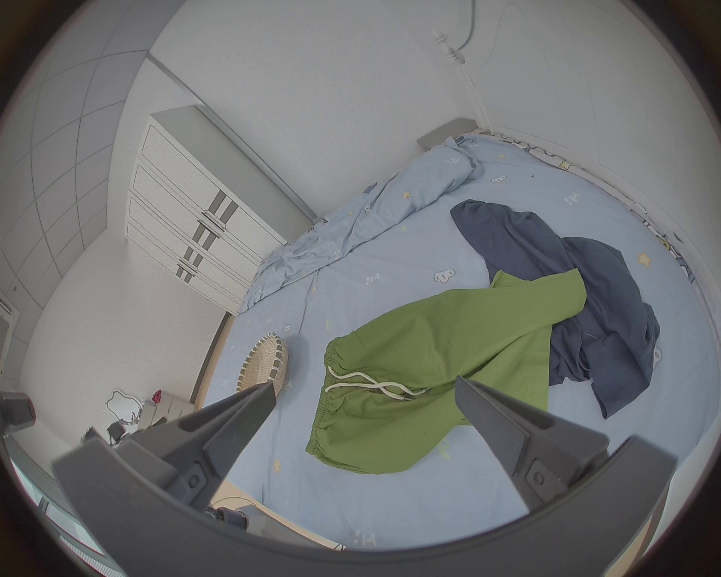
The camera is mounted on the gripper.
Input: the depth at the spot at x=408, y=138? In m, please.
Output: 1.258
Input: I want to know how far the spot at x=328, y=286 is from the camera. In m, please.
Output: 0.735
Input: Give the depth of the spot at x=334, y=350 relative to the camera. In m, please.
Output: 0.417
